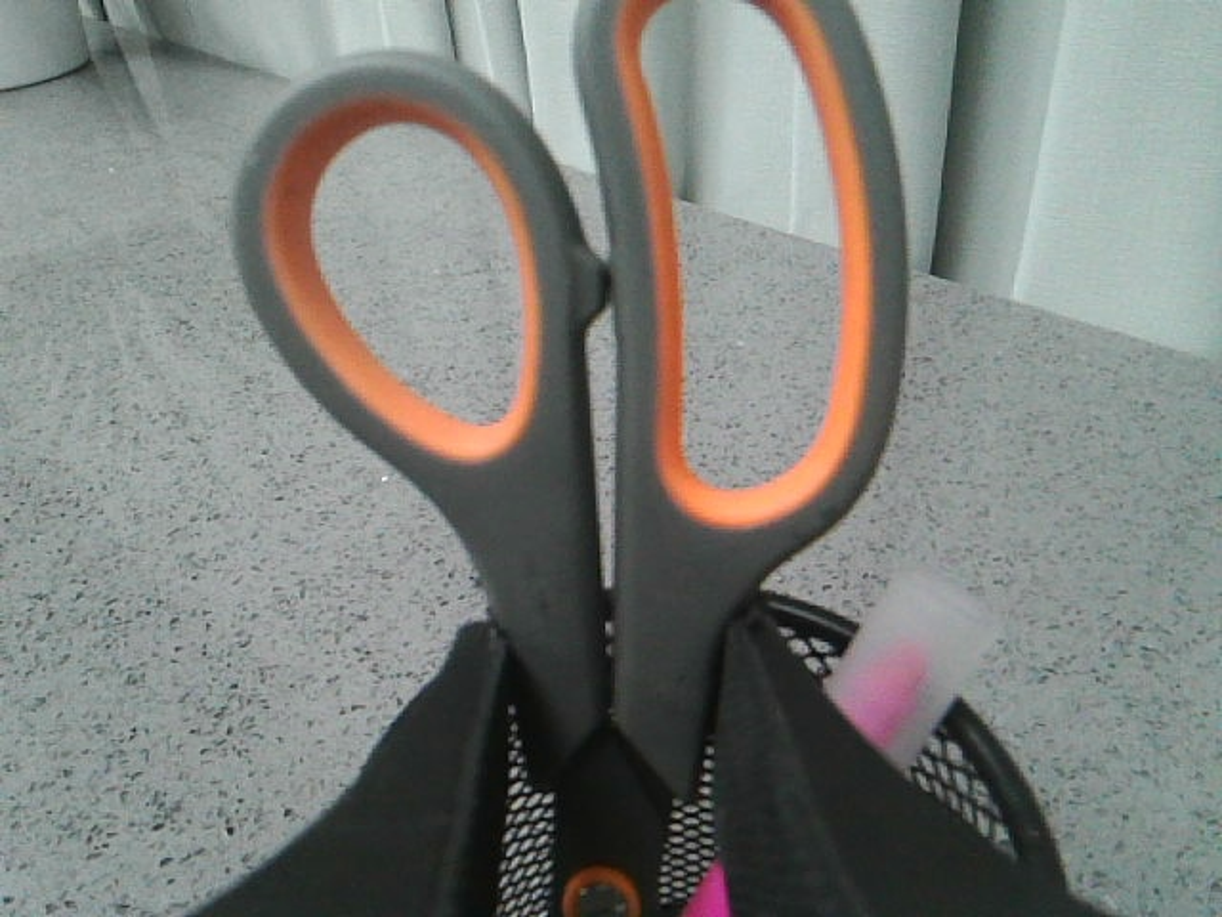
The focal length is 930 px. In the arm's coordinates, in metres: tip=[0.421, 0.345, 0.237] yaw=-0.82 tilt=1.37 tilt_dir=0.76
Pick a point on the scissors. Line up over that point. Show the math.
Scissors: pixel (575, 440)
Where the gripper would land: (623, 692)
Offset right in the image ≈ -0.003 m
Offset up in the image ≈ -0.004 m
Image right, in the arm's axes = (cos(yaw), sin(yaw)) = (cos(-0.82), sin(-0.82)) = (0.682, -0.731)
Image up, in the arm's axes = (-sin(yaw), cos(yaw)) = (0.731, 0.682)
Move = offset right × image right + offset up × image up = -0.003 × (0.682, -0.731) + (-0.004) × (0.731, 0.682) = (-0.005, -0.001) m
Goal = tip + move = (0.421, 0.345) + (-0.005, -0.001) = (0.416, 0.344) m
Length of the move = √((-0.005)² + (-0.001)²) = 0.005 m
Lined up before moving (within 0.02 m)? 0.005 < 0.02, so yes
